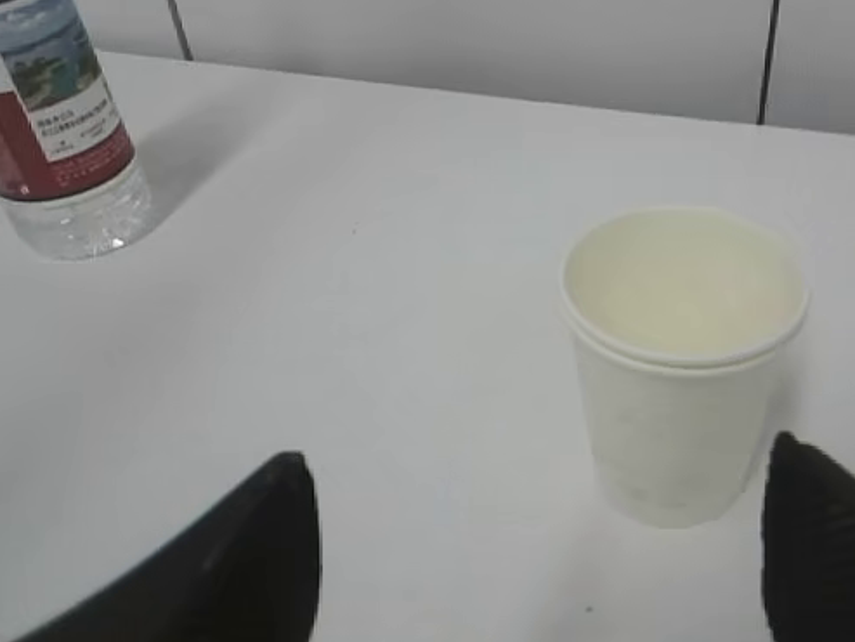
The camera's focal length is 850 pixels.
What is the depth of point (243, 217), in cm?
44.6
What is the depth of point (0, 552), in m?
0.290
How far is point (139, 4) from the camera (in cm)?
60.6
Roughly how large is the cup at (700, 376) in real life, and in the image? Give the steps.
True size ≈ 10.3 cm
Endpoints: (669, 208), (726, 510)
Size in the image = √((726 - 669)² + (510 - 208)²) = 307 px
